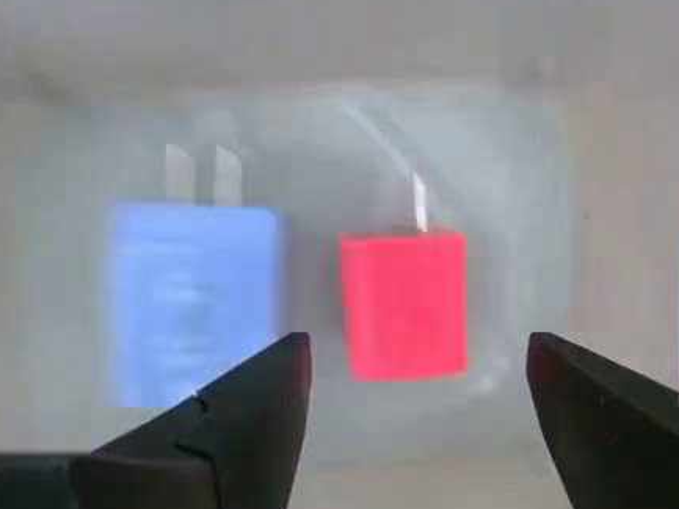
sensor-to-translucent grey plastic tub @ (383, 122) distance	16.8 cm.
dist the surface at (612, 426) to the translucent grey plastic tub @ (383, 122)	12.1 cm.
the surface at (410, 495) depth from viewpoint	17.6 cm.
farther from viewpoint the surface at (612, 426) vs the surface at (441, 158)	The surface at (441, 158).
the surface at (488, 461) depth estimate	17.7 cm.
estimated depth of the surface at (253, 191)	16.7 cm.
direct distance the surface at (488, 461)–the surface at (480, 260)	7.2 cm.
line length the surface at (410, 495) to the surface at (253, 191)	11.8 cm.
